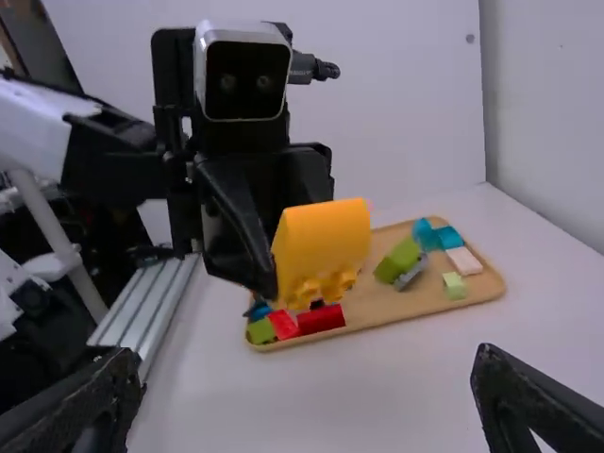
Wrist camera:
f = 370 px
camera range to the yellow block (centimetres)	13.4
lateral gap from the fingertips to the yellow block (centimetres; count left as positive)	-0.6
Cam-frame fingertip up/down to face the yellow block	up
